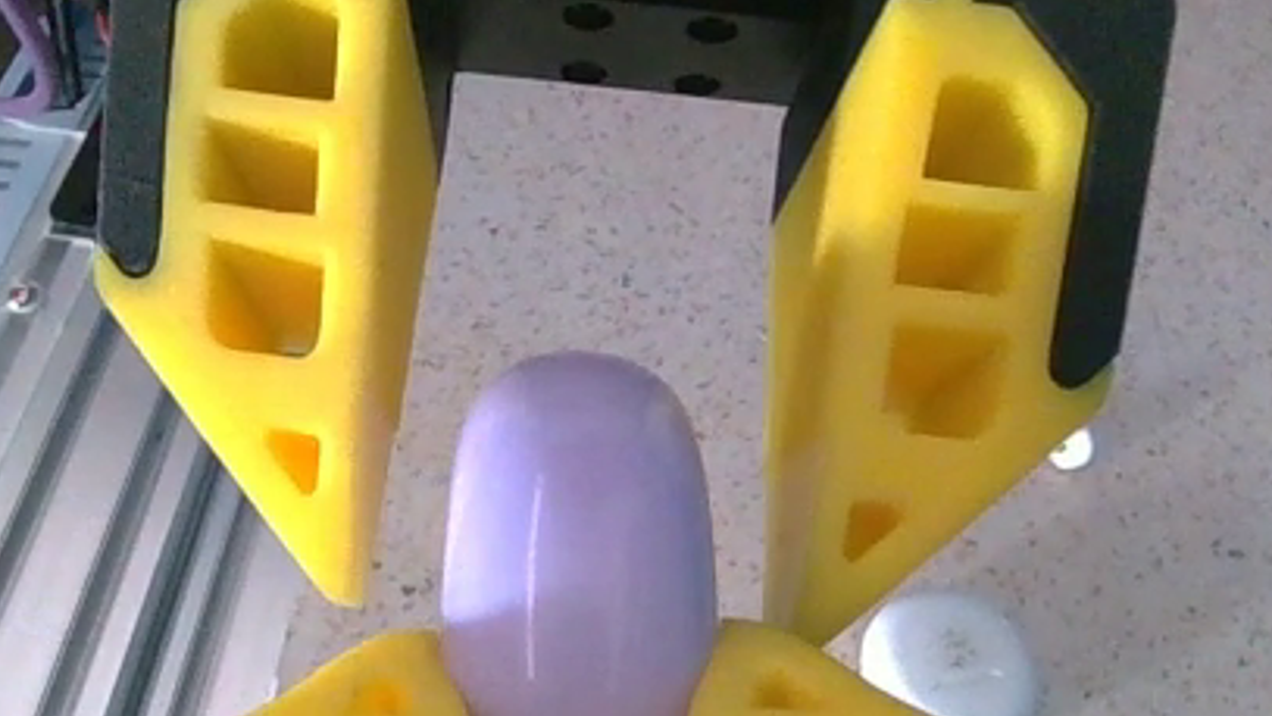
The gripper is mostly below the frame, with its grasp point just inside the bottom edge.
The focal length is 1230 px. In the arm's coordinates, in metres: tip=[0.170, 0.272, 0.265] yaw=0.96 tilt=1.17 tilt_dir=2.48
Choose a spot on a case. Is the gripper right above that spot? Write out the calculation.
Case: at (570, 586)
Spot straight below the gripper: (585, 708)
Gap right in the image ≈ -0.003 m
Gap up in the image ≈ 0.002 m
Image right, in the arm's axes = (cos(yaw), sin(yaw)) = (cos(0.96), sin(0.96)) = (0.574, 0.819)
Image up, in the arm's axes = (-sin(yaw), cos(yaw)) = (-0.819, 0.574)
Move = gap right × image right + gap up × image up = -0.003 × (0.574, 0.819) + 0.002 × (-0.819, 0.574) = (-0.003, -0.001) m
New position = tip + move = (0.170, 0.272) + (-0.003, -0.001) = (0.167, 0.271) m
Length of the move = √((-0.003)² + (-0.001)²) = 0.003 m
Lined up (within 0.02 m)? 0.003 < 0.02, so yes
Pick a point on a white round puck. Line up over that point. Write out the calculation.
White round puck: at (948, 655)
Spot straight below the gripper: (585, 708)
Gap right in the image ≈ 0.131 m
Gap up in the image ≈ 0.104 m
Image right, in the arm's axes = (cos(yaw), sin(yaw)) = (cos(0.96), sin(0.96)) = (0.574, 0.819)
Image up, in the arm's axes = (-sin(yaw), cos(yaw)) = (-0.819, 0.574)
Move = gap right × image right + gap up × image up = 0.131 × (0.574, 0.819) + 0.104 × (-0.819, 0.574) = (-0.010, 0.167) m
New position = tip + move = (0.170, 0.272) + (-0.010, 0.167) = (0.160, 0.439) m
Length of the move = √((-0.010)² + 0.167²) = 0.167 m
Already lined up (within 0.02 m)? 0.167 ≥ 0.02, so no
